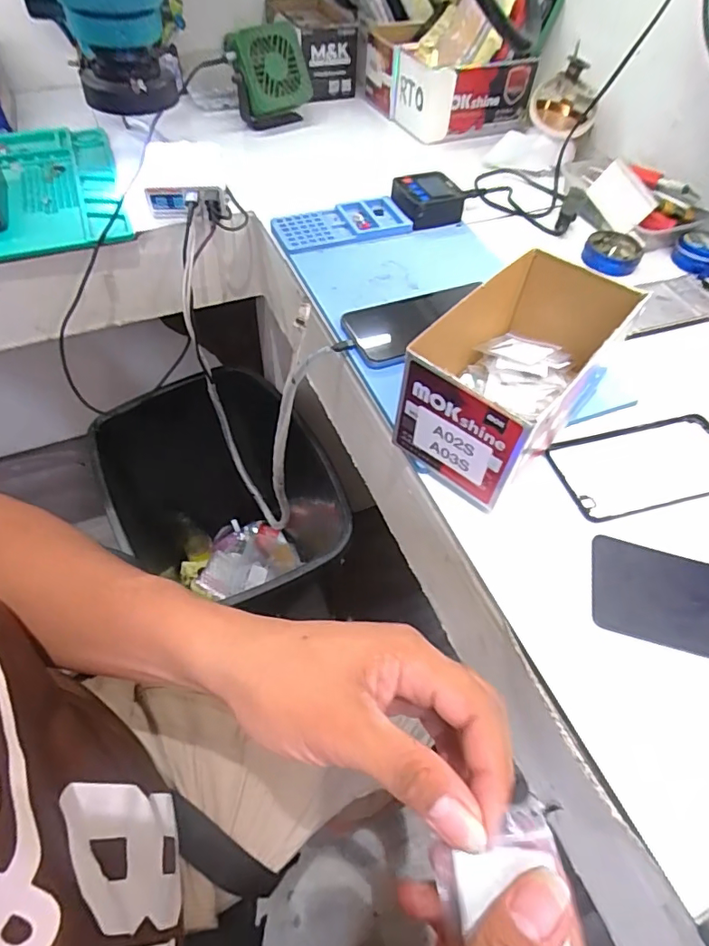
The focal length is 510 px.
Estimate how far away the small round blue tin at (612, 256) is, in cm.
59.2
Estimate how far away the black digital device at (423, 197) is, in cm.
60.9
